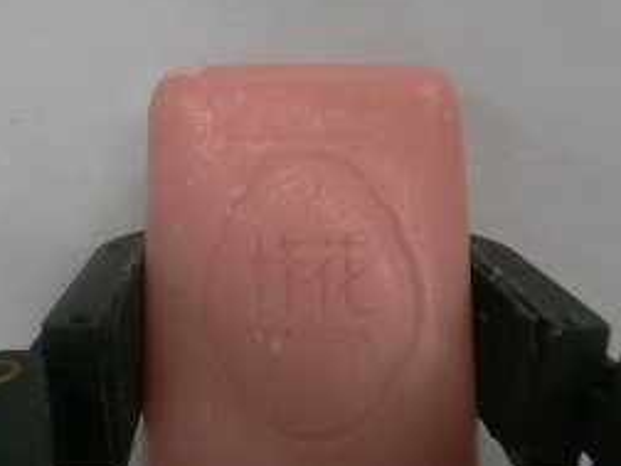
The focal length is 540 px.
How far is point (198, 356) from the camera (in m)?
0.075
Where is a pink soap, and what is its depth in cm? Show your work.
Location: (311, 412)
Edge pixels: (146, 303), (469, 303)
Span in pixels = 469 - 146 = 323 px
Physical span ≈ 4.7 cm
Distance = focal length × physical span / span in pixels = 540 × 4.7 / 323 = 7.9 cm
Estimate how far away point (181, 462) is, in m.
0.075
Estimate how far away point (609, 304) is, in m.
0.108
